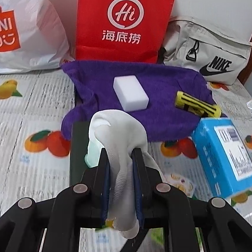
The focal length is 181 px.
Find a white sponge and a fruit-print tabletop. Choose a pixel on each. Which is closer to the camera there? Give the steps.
White sponge: pixel (130, 93), depth ≈ 36.1 cm
Fruit-print tabletop: pixel (5, 126), depth ≈ 28.9 cm
Depths: 28.9 < 36.1
Closer: fruit-print tabletop
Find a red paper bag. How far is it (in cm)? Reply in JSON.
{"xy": [125, 12], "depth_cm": 38.3}
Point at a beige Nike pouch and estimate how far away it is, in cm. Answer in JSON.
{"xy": [208, 53], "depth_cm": 46.9}
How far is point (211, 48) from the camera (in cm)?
46.2
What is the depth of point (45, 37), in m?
0.341
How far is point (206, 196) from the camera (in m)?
0.267
